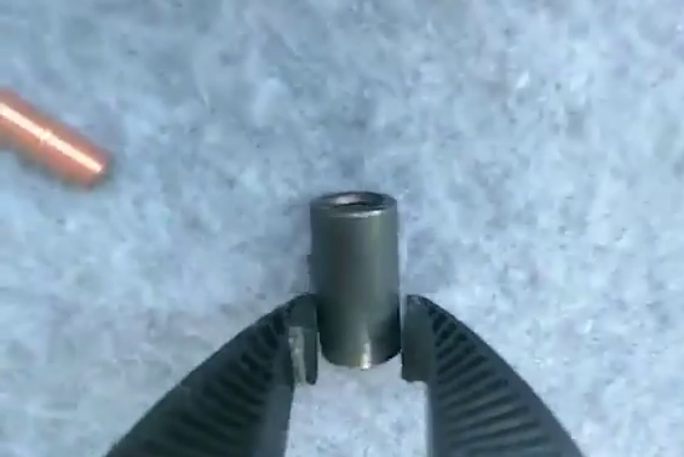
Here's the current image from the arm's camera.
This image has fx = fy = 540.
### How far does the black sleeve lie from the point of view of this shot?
~10.8 centimetres

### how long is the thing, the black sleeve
~3.7 centimetres

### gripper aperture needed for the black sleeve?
~1.8 centimetres

